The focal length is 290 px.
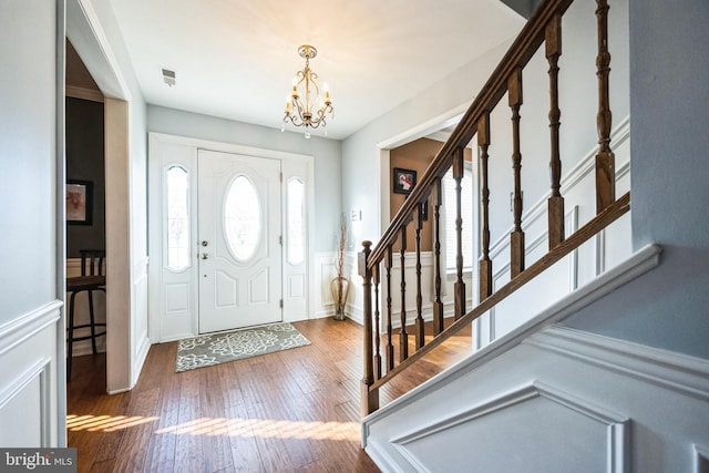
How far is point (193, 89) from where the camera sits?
2.86 meters

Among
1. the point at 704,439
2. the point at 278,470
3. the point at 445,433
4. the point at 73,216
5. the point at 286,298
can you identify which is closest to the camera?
the point at 704,439

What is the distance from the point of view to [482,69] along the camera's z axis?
2357mm

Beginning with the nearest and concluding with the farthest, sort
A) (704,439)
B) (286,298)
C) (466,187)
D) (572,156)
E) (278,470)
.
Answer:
(704,439), (278,470), (572,156), (286,298), (466,187)

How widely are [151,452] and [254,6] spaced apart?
2.69m

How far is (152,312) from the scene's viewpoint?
10.2ft

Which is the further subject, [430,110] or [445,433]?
[430,110]

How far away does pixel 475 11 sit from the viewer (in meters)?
1.91

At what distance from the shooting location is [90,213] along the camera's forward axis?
293 cm

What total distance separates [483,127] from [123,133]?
255 centimetres

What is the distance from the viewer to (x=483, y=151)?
106 cm

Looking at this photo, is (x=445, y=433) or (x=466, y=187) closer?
(x=445, y=433)

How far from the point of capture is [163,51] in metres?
2.28

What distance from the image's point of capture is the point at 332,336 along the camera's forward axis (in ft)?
11.3

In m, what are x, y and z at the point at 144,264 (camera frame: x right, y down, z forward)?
(-2.05, 0.27, 2.87)

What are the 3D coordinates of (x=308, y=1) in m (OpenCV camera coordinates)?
(-0.28, -1.45, 1.81)

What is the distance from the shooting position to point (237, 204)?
3.65 m

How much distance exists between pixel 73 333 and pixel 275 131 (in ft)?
10.1

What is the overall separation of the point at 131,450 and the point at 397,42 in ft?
10.3

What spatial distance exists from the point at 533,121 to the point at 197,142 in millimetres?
3342

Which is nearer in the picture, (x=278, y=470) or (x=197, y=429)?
(x=278, y=470)

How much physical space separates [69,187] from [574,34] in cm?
431

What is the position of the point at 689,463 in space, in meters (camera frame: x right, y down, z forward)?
(0.63, 0.43, 0.55)
